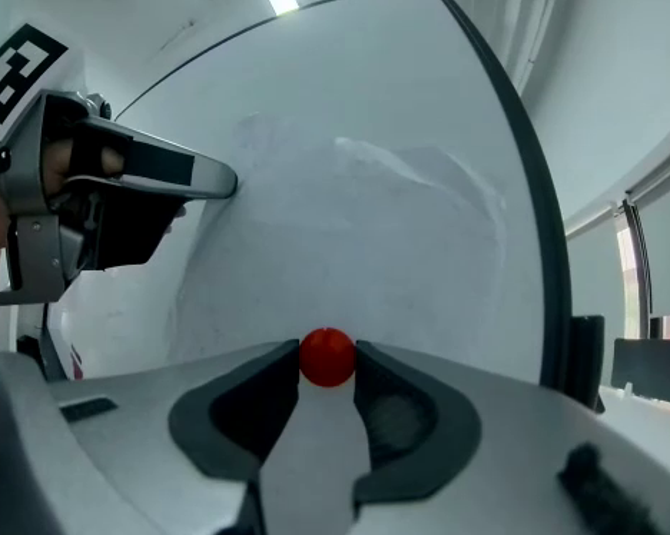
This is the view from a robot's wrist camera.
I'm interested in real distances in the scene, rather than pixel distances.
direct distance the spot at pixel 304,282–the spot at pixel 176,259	14.7 centimeters.
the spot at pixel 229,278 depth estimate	16.6 centimeters.
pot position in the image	Not in the image.
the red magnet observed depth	10.1 centimeters.
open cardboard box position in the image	Open cardboard box not visible.
